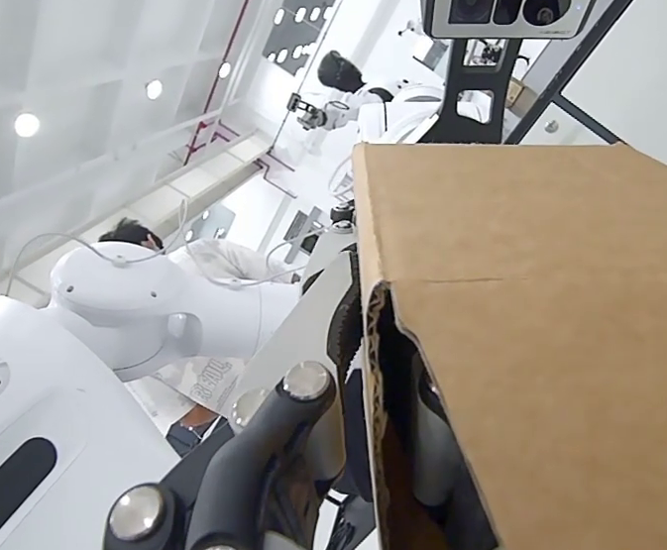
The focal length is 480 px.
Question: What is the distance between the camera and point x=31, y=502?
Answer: about 300 millimetres

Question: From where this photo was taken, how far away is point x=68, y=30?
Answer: about 4389 millimetres

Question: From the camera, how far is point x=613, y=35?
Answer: about 732 millimetres

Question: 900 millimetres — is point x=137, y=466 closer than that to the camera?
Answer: yep

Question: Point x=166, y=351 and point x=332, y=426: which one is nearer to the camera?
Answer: point x=332, y=426

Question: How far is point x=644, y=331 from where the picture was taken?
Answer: about 75 millimetres

